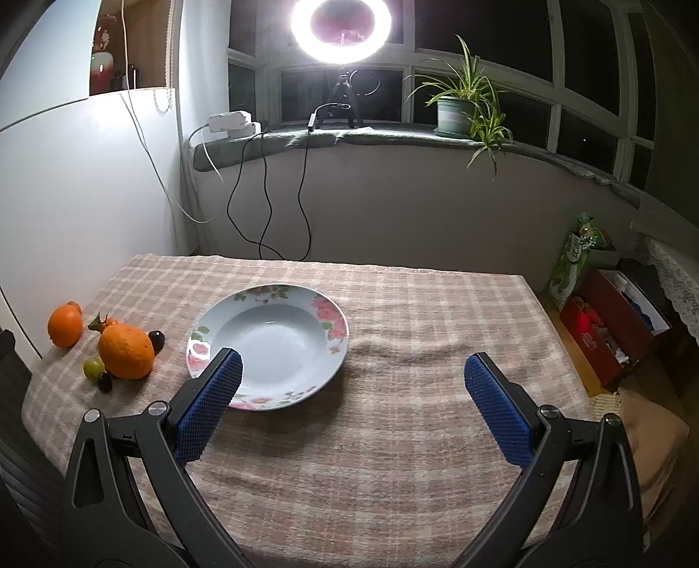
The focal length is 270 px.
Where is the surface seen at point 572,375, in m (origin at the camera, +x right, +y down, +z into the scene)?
(0.267, 0.120, 0.224)

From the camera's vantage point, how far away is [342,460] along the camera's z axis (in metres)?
0.186

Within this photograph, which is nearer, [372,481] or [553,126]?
[372,481]

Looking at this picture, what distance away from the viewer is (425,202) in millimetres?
653

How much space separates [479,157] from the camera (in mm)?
573

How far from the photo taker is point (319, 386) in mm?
217

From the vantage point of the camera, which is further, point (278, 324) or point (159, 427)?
point (278, 324)

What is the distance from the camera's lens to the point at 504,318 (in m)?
0.331

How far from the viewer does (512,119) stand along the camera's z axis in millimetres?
1109

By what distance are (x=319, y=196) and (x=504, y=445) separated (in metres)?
0.667

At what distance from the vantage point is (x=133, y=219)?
480mm

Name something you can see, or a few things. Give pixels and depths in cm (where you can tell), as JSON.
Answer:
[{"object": "potted plant", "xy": [454, 116], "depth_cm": 56.9}, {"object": "ring light", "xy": [341, 26]}]

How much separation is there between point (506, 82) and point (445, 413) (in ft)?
5.164

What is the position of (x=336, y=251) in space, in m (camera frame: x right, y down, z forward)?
(-0.043, -0.067, 0.755)

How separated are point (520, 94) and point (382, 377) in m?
1.608

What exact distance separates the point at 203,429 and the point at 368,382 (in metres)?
0.209

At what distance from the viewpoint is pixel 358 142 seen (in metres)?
0.586

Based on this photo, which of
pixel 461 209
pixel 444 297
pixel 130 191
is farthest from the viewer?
pixel 461 209
